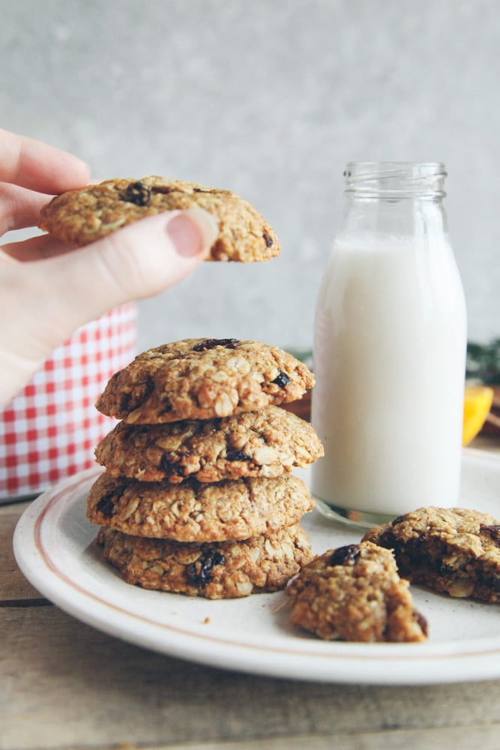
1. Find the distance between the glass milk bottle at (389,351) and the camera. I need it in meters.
About 0.441m from the camera.
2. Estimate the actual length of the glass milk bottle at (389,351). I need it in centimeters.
14.4cm, roughly.
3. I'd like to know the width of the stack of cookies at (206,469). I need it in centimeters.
Around 8.9cm across.
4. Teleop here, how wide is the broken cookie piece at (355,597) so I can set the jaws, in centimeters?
4.3cm or so.
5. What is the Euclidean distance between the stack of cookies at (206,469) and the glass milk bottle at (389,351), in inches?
I'd say 4.4in.
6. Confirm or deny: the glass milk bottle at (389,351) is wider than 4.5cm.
yes
